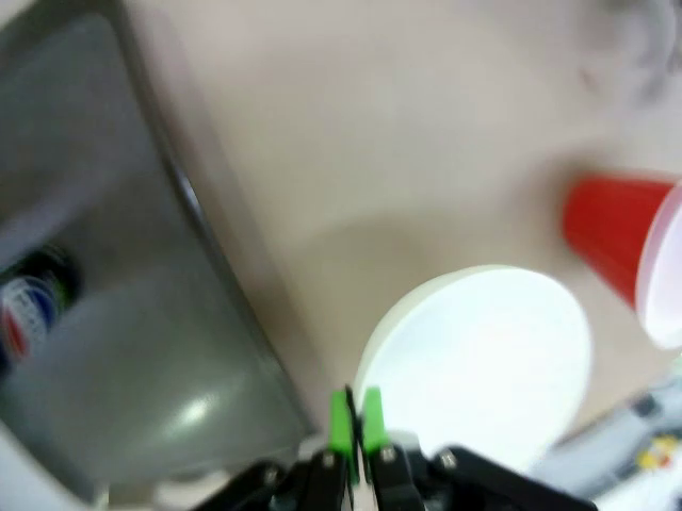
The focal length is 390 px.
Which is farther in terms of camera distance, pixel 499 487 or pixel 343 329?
pixel 343 329

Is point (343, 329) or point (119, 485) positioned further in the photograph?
point (119, 485)

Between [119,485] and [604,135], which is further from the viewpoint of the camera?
[119,485]

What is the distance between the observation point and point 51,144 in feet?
0.597

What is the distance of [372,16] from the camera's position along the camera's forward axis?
182 millimetres

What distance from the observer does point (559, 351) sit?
0.471 feet

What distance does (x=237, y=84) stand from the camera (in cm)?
18.9

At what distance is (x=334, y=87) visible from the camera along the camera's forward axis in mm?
196

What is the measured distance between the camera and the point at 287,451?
287mm

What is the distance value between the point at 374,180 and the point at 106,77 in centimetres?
17.0

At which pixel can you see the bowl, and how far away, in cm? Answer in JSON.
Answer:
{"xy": [480, 358], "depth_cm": 14.9}

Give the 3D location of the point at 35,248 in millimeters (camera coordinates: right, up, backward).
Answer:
(-206, 9, -203)

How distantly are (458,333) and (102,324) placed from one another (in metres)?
0.227

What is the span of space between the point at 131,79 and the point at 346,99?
0.403 ft

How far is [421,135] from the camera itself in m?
0.210

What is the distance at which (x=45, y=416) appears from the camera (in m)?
0.255

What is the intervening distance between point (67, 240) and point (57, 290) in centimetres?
3.6

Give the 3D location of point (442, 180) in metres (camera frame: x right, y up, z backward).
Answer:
(0.061, 0.048, -0.222)
